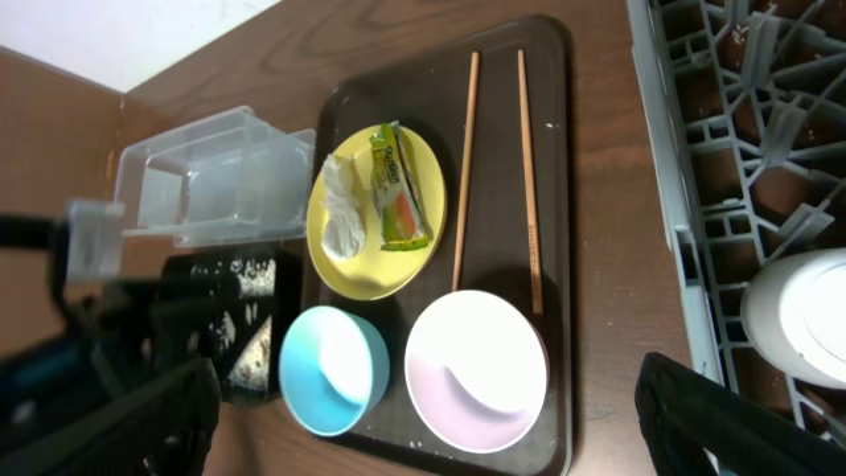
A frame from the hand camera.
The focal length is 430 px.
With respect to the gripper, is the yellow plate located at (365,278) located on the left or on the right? left
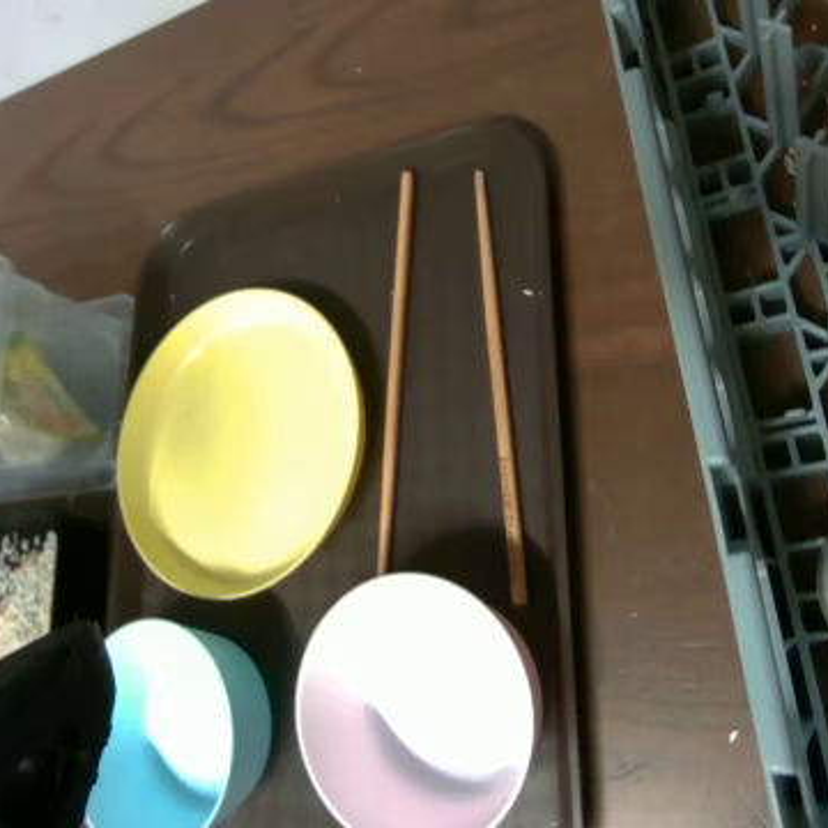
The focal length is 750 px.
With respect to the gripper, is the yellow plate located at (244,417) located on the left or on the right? left
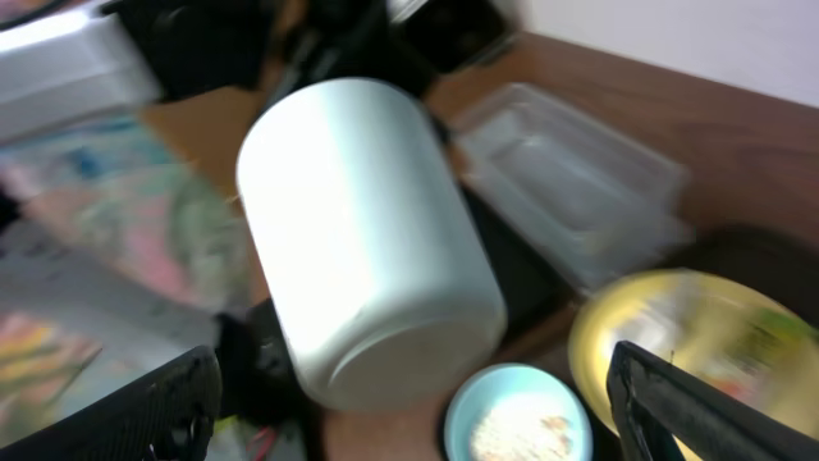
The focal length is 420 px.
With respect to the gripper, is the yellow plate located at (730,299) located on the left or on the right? right
